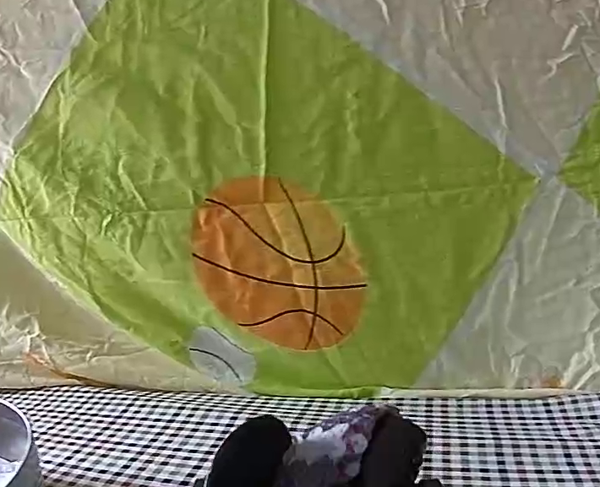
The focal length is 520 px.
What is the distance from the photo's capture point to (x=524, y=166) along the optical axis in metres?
0.42

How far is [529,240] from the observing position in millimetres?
431

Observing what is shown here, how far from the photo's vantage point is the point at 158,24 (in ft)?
1.47

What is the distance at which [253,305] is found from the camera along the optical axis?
46.7 centimetres

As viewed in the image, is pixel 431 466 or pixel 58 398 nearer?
pixel 431 466

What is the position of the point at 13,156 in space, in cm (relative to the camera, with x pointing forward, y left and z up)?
(47.4, 29.1, 10.3)

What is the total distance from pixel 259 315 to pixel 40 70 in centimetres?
33.7

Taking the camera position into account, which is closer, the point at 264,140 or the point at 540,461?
the point at 540,461

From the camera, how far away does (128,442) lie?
1.301 ft

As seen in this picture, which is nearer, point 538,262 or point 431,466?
point 431,466

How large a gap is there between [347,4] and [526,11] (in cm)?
16.0

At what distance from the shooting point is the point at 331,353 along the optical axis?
47.1cm

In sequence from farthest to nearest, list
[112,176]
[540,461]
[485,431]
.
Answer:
[112,176], [485,431], [540,461]

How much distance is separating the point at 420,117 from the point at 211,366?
0.31 metres

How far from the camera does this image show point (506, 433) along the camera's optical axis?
0.38 meters

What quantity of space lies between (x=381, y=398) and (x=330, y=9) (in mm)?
363

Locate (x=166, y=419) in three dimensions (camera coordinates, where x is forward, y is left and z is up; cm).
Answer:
(43.8, 12.1, -15.4)

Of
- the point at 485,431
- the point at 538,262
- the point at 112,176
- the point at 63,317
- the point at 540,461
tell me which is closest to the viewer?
the point at 540,461

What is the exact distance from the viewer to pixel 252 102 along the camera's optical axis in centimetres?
44.4

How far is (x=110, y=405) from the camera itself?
18.59 inches

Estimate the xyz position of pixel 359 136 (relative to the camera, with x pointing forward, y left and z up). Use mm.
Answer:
(438, -50, 93)

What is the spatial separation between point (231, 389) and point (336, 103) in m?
0.29

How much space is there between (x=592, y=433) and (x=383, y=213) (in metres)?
0.26
